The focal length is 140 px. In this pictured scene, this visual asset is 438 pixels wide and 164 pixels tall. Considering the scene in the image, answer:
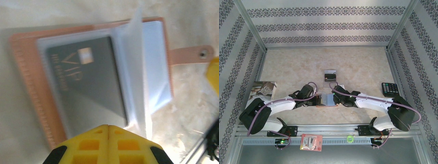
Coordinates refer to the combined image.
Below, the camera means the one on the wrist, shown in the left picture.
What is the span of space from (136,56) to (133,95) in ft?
0.121

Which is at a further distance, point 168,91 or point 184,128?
point 184,128

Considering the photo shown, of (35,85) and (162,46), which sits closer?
(35,85)

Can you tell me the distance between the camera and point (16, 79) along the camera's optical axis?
8.3cm

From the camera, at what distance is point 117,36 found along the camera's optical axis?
0.392ft

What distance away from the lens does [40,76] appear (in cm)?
9.1

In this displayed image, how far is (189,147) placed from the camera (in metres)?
0.241

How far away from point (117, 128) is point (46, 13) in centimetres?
8.9

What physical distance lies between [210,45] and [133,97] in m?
0.234

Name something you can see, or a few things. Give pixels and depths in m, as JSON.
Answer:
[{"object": "grey credit card", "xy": [89, 82], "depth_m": 0.106}]

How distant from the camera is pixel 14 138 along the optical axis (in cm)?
8.4

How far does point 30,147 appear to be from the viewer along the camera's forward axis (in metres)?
0.090

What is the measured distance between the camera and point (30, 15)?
85 millimetres

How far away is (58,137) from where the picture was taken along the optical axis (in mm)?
100

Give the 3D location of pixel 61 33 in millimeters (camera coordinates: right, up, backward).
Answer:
(-33, 36, -96)

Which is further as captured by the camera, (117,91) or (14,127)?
(117,91)

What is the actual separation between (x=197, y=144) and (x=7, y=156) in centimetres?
30.5

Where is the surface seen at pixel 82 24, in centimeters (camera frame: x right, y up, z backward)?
(-2.0, 4.6, -10.5)
